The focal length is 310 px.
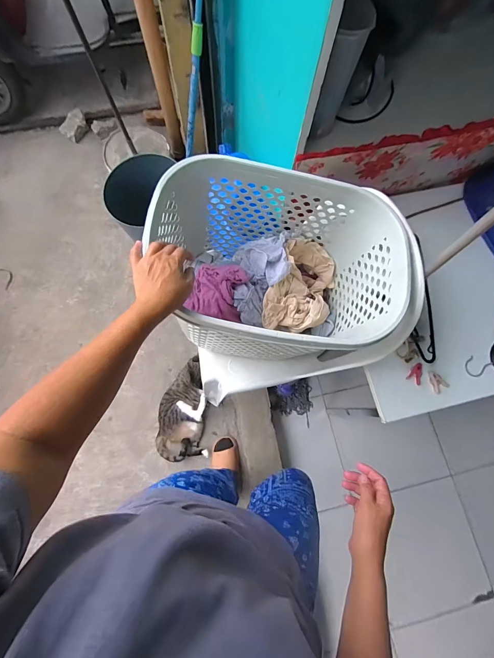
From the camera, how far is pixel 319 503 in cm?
113.7

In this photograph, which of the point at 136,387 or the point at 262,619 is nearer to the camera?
the point at 262,619

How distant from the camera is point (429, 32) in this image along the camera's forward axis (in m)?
0.740

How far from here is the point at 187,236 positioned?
87.1cm

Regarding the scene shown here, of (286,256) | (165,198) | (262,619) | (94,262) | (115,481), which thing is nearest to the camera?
(262,619)

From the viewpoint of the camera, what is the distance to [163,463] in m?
1.153

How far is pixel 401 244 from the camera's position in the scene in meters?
0.545

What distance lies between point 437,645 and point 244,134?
6.061 feet

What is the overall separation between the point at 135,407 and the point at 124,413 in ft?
0.153

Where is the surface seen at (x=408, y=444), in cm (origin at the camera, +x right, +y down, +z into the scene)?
(64.0, 45.7, 122.5)

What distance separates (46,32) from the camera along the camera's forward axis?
1258 mm

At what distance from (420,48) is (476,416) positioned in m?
1.365

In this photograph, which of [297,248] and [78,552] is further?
[297,248]

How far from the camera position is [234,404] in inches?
46.39

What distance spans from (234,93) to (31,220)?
3.227ft

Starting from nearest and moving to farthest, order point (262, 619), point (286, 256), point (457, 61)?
point (262, 619) < point (286, 256) < point (457, 61)

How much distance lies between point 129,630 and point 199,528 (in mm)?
121

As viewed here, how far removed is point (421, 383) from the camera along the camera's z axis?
2.475 feet

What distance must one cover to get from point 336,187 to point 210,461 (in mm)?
988

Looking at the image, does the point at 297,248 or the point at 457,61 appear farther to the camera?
the point at 457,61

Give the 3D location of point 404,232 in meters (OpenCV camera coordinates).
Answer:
(0.282, -0.174, 0.545)

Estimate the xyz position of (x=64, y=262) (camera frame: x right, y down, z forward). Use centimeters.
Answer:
(-76.6, -27.9, 129.2)

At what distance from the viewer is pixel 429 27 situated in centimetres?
72.8
